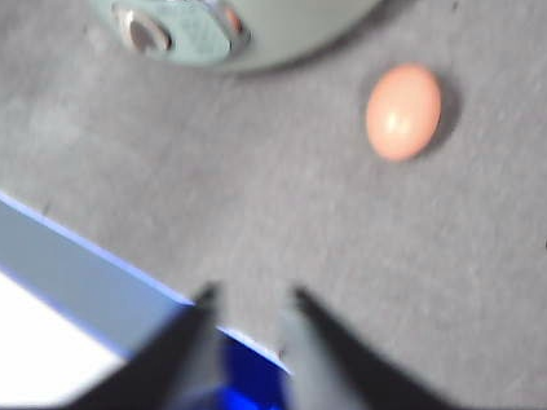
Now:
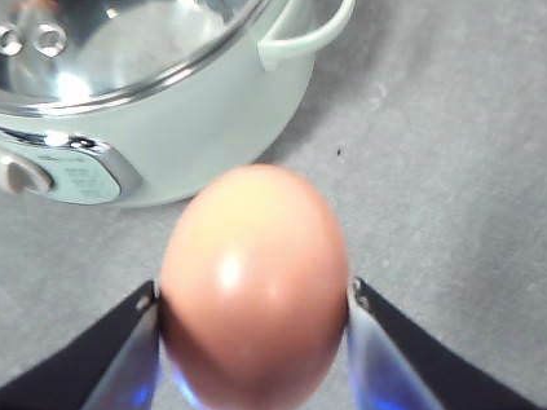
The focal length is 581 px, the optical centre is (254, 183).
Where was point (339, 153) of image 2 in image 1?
[456, 6]
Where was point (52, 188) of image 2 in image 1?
[170, 47]
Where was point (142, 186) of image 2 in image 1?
[251, 42]
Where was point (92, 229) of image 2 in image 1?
[210, 97]
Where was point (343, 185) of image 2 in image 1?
[458, 39]
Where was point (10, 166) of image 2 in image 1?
[132, 23]
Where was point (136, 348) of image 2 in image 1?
on the gripper
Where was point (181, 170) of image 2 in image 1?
[289, 22]
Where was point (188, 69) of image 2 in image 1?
out of view
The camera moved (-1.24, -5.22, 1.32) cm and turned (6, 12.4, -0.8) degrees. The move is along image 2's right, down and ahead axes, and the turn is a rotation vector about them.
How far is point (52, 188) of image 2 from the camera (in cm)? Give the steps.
In image 1: (170, 47)
Lens distortion: small
Without the rotation = (170, 47) rotated by (-6, -12.4, 0.8) degrees = (40, 102)
Shift in y = 102 - 188 = -86 px
Pixels from centre = 102 - 183 = -81 px
Depth = (focal length × move down - pixels from centre × move ahead) / shift = (581 × (-5.22) - (-81) × 1.32) / (-86) = (-3032.82 - (-106.92)) / (-86) = -2925.9 / (-86) = 34.0 cm
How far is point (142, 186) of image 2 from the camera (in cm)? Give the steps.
In image 1: (251, 42)
Lens distortion: small
Without the rotation = (251, 42) rotated by (-6, -12.4, 0.8) degrees = (126, 102)
Shift in y = 102 - 186 = -84 px
Pixels from centre = 102 - 183 = -81 px
Depth = (focal length × move down - pixels from centre × move ahead) / shift = (581 × (-5.22) - (-81) × 1.32) / (-84) = (-3032.82 - (-106.92)) / (-84) = -2925.9 / (-84) = 34.8 cm
